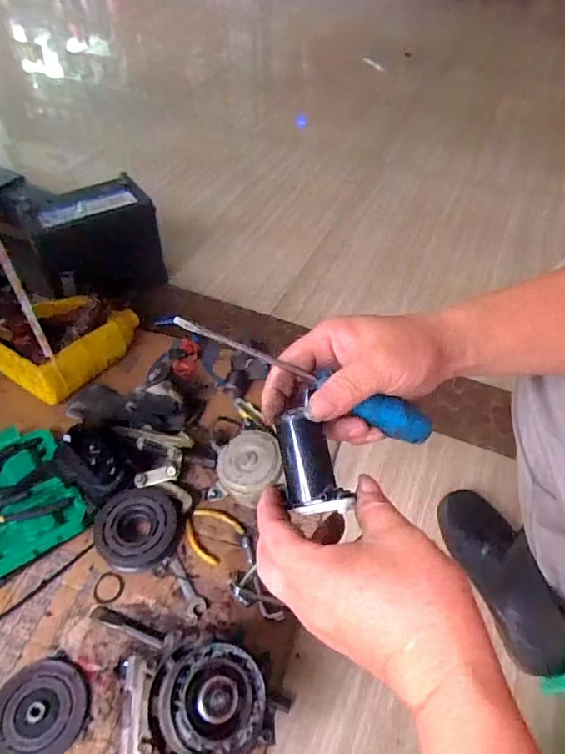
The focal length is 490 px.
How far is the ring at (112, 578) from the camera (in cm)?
66.4
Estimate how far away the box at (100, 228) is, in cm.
98.7
